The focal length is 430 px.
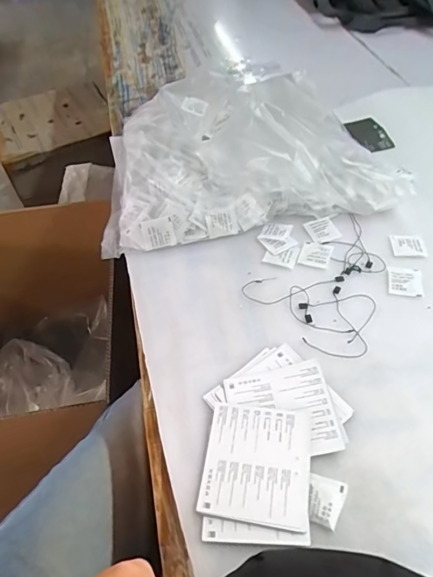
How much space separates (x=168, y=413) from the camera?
1.444 ft

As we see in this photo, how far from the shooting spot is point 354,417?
0.425 m

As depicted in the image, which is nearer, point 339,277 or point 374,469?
point 374,469

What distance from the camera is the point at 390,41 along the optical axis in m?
1.152

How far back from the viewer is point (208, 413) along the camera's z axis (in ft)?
1.449

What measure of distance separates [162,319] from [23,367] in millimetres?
684

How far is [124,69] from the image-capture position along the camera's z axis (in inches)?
44.24

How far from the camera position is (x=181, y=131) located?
69.6cm

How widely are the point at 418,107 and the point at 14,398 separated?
1073 millimetres

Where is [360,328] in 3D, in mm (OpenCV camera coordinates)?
(167, 47, 497)

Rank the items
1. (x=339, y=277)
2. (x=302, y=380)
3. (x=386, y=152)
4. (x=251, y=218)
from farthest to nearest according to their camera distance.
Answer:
1. (x=386, y=152)
2. (x=251, y=218)
3. (x=339, y=277)
4. (x=302, y=380)

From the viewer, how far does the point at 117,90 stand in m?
1.028

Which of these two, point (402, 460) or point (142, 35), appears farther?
point (142, 35)

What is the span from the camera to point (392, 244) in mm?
581

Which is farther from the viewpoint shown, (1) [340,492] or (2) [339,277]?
(2) [339,277]

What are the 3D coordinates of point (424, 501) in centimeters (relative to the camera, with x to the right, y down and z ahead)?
(18.5, 18.9, 37.8)

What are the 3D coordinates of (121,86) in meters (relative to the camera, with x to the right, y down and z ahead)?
(-0.235, -0.498, 1.052)

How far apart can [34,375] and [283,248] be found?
0.758m

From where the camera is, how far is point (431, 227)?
1.974 feet

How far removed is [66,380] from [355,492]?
0.768m

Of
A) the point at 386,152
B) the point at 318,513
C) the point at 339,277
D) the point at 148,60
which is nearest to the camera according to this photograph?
the point at 318,513

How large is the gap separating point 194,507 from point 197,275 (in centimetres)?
28.6

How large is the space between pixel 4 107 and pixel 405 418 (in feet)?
6.566
